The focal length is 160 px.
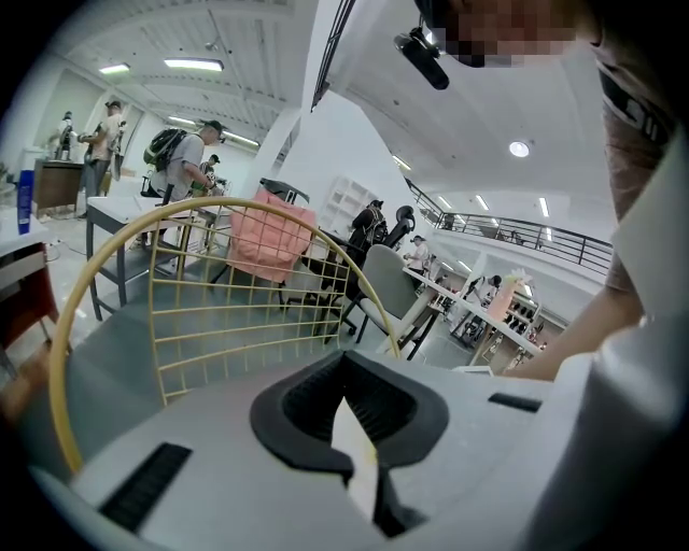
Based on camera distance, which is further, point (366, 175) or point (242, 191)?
point (366, 175)

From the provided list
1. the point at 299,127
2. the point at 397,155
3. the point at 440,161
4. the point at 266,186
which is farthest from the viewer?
the point at 397,155

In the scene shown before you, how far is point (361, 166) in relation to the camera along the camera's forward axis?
10.542 feet

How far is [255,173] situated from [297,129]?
152.8cm

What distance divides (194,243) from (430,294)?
98.94 inches

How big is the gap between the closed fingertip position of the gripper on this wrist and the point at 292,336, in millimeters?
1125

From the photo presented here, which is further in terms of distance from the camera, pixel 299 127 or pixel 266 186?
pixel 299 127

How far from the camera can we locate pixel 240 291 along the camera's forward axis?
126.2cm

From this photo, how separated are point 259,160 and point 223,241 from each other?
1354 millimetres

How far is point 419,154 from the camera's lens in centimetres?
608.2

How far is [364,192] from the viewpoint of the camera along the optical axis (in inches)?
132.24

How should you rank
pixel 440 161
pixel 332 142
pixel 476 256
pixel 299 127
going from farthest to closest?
pixel 440 161, pixel 476 256, pixel 332 142, pixel 299 127

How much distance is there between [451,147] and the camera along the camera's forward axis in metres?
4.741

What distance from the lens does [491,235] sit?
4608 mm

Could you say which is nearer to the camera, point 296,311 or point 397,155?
point 296,311

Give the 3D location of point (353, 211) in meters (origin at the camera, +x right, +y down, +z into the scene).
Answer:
(0.247, -1.316, 3.426)

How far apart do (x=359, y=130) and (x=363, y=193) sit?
1496 mm

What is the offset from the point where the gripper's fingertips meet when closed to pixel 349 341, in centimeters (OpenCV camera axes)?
(5.2, 55.9, 122.3)

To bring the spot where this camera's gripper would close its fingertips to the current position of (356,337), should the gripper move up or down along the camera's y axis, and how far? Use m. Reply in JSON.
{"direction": "down", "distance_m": 0.561}

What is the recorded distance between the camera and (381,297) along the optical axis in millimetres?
782

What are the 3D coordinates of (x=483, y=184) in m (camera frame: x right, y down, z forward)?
(6.222, -3.821, 5.253)

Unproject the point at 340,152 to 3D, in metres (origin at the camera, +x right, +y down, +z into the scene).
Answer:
(-0.035, -2.545, 3.002)

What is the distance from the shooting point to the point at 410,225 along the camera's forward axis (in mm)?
1185

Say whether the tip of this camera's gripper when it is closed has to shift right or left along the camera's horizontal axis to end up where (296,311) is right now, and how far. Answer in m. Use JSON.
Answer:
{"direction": "left", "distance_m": 0.421}

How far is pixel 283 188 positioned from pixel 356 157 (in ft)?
7.190

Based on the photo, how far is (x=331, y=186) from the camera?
3163 millimetres

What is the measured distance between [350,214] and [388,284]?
299.1cm
